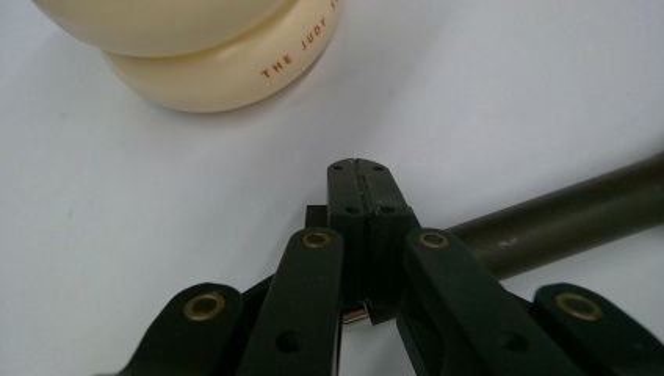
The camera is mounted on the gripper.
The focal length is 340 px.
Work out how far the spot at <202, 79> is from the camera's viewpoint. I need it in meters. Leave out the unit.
0.116

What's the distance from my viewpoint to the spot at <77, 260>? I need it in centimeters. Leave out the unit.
12.5

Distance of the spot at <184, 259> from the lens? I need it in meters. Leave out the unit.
0.120

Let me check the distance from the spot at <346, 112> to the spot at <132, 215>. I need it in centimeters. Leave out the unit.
9.1

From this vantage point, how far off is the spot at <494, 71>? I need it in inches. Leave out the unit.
5.0

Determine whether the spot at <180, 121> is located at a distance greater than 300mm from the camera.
no

